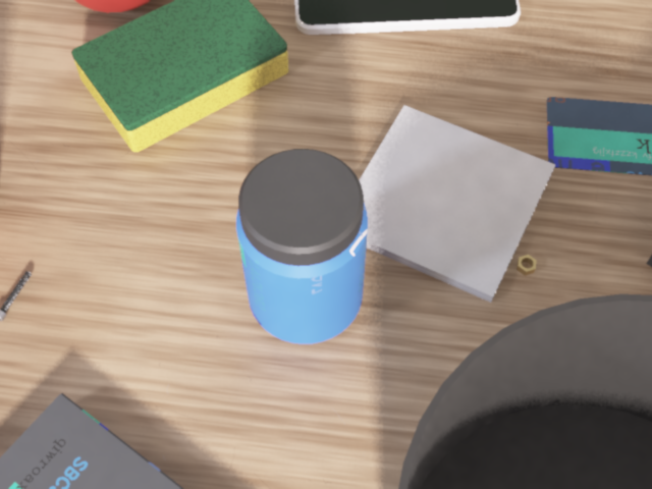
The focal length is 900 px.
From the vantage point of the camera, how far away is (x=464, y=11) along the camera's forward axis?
0.589 metres

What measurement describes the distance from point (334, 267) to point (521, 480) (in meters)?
0.141

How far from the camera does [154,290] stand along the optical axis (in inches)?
19.48

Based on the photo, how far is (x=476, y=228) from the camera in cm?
50.6

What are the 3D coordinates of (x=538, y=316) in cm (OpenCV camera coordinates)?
(8.5, 2.9, 35.9)

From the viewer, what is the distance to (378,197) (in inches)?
20.37

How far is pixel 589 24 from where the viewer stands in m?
0.594

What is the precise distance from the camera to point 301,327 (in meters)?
0.454

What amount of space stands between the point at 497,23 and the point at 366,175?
0.151 meters

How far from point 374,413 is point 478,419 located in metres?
0.055

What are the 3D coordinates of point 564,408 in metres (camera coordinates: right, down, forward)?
(0.121, 0.083, 0.456)

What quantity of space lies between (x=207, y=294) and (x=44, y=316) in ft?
0.290

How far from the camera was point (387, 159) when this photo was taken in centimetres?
53.1

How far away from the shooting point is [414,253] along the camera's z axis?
19.62 inches
